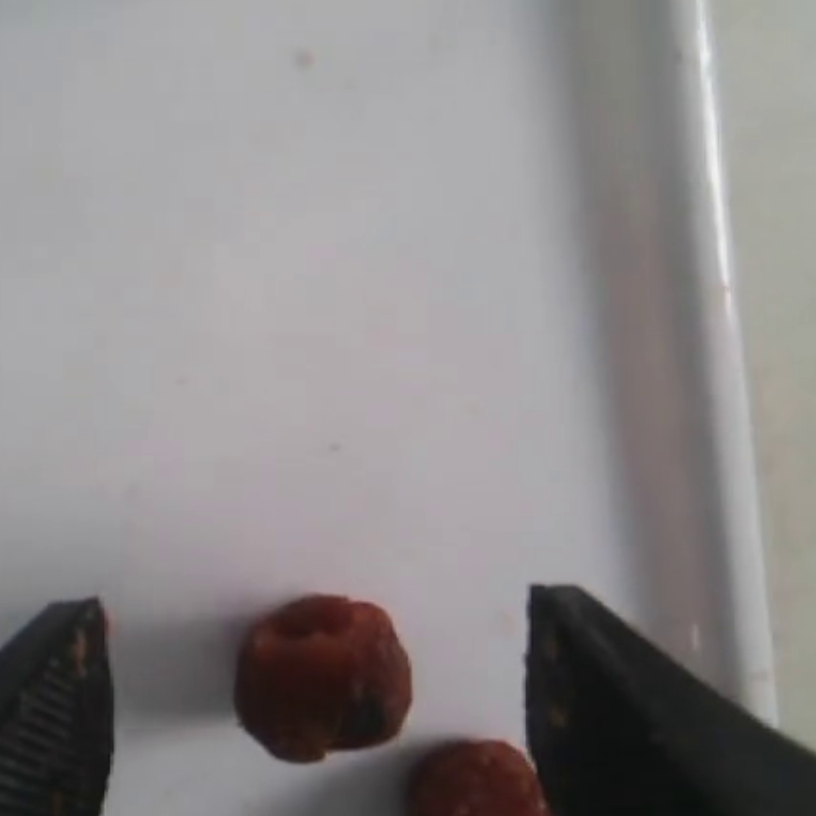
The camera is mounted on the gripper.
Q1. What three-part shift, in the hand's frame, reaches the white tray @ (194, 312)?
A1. 0.7 inches left, 1.4 inches up, 1.4 inches forward.

